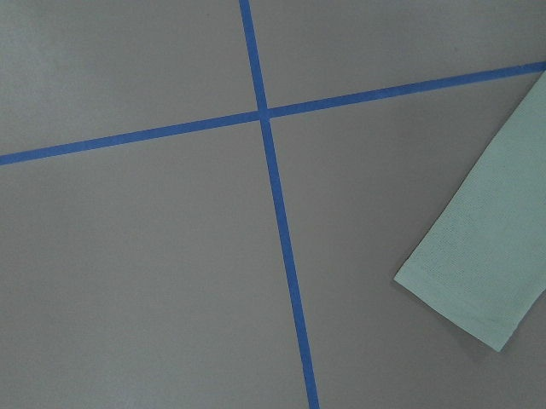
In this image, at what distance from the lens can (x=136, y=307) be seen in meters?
0.396

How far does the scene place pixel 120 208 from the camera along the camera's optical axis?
1.314 feet

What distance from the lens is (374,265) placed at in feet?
1.289

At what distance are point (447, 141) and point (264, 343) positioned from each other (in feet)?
0.891

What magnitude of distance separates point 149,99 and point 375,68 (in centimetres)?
23.2

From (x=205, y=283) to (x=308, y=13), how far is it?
0.294 metres

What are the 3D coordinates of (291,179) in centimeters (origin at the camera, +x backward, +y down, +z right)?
(-39.8, -2.8, 1.8)

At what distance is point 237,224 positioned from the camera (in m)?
0.398

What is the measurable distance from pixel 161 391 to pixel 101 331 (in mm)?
85

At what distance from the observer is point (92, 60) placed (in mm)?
408

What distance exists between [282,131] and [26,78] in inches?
10.67

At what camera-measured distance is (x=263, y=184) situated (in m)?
0.399

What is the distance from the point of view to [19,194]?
0.403 metres

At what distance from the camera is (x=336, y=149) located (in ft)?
1.309

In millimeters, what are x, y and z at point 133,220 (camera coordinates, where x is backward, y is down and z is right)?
(-400, 14, -141)

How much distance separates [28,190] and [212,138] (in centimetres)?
19.5

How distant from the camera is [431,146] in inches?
15.65

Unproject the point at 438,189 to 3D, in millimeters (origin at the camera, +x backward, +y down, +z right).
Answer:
(-396, -17, 164)
